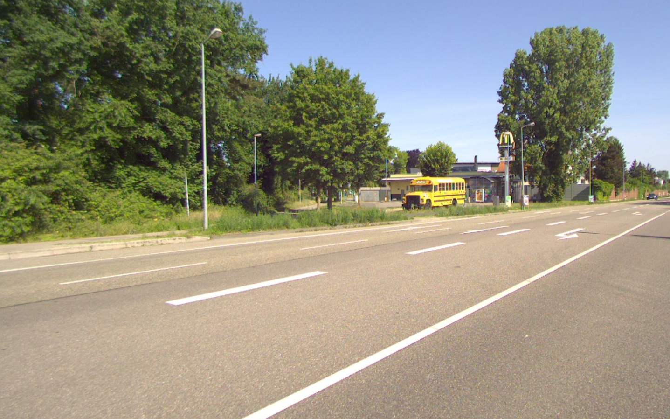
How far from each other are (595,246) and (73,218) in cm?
1824

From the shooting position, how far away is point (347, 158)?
86.5 feet

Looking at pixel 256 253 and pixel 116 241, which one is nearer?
pixel 256 253

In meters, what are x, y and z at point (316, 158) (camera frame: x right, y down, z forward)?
(-1.06, -2.84, 26.77)

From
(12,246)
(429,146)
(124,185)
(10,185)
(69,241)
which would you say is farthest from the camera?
(429,146)

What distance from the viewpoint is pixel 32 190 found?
16.8 m

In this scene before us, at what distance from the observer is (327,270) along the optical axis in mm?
8229

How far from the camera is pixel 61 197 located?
18670 millimetres

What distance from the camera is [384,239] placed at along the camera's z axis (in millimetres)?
13562

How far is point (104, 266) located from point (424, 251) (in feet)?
22.0

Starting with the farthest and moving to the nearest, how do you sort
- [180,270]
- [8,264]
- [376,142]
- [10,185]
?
1. [376,142]
2. [10,185]
3. [8,264]
4. [180,270]

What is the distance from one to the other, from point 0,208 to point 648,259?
19277 millimetres

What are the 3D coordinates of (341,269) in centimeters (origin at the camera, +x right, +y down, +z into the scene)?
(13, 102, 823)

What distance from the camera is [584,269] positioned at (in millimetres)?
8297

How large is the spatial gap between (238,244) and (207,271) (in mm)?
5380

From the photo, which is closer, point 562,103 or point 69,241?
point 69,241

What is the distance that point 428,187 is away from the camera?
3872cm

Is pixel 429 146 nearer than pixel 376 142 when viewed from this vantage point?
No

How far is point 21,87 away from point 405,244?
70.8 feet

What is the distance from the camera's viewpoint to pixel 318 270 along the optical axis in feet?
27.0

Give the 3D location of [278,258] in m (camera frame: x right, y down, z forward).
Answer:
(-1.16, 0.99, 9.78)

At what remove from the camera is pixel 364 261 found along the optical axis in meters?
9.02

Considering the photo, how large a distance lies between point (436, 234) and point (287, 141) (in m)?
16.4
